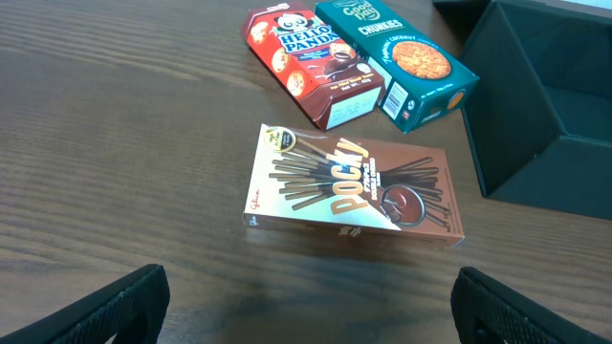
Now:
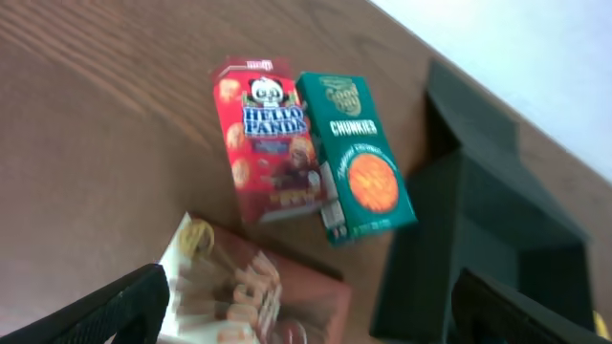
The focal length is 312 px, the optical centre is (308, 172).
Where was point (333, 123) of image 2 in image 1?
[361, 28]
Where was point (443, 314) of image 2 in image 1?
[550, 117]
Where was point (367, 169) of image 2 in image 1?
[410, 52]
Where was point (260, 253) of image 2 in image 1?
[342, 139]
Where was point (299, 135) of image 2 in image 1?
[335, 43]
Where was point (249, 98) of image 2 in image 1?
[279, 30]
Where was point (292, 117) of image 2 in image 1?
[322, 33]
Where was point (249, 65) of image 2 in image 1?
[269, 10]
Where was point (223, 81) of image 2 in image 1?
[253, 28]
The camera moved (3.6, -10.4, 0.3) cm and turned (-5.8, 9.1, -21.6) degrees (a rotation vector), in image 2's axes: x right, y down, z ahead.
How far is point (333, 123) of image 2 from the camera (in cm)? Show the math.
Same point in image 1: (361, 28)
Lens distortion: small
Corrected for the turn = (361, 28) rotated by (5.8, -9.1, 21.6) degrees = (369, 15)
Parallax in y = 15 - 123 = -108 px
Pixels from centre = 15 - 172 = -157 px
Depth = (focal length * move down - pixels from centre * move ahead) / parallax = (312 * (-10.4) - (-157) * 0.3) / (-108) = (-3244.8 - (-47.1)) / (-108) = -3197.7 / (-108) = 29.6 cm
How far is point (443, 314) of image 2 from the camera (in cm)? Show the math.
Same point in image 1: (550, 117)
Lens distortion: small
Corrected for the turn = (550, 117) rotated by (5.8, -9.1, 21.6) degrees = (489, 168)
Parallax in y = 168 - 314 = -146 px
Pixels from centre = 168 - 172 = -4 px
Depth = (focal length * move down - pixels from centre * move ahead) / parallax = (312 * (-10.4) - (-4) * 0.3) / (-146) = (-3244.8 - (-1.2)) / (-146) = -3243.6 / (-146) = 22.2 cm
